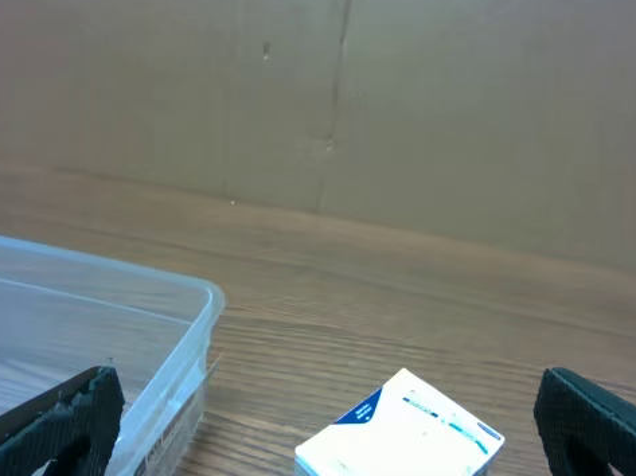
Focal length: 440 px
Moving straight along its axis, the tool tip reaches the level of the container at (x=23, y=312) after 199 millimetres.
The container at (x=23, y=312) lies to the gripper's left.
